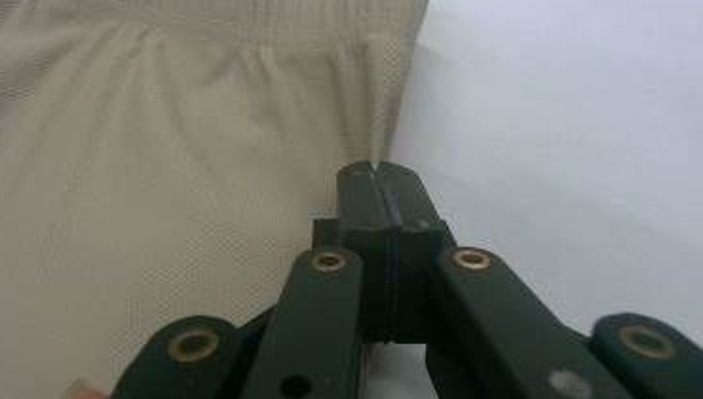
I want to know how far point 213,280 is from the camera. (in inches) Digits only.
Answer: 5
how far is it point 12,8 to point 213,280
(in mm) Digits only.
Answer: 166
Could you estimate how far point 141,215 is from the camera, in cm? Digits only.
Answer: 14
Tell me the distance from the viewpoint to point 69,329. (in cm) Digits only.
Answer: 12
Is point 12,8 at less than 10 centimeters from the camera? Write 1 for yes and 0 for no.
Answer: 0
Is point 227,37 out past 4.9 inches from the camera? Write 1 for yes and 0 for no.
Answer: 1
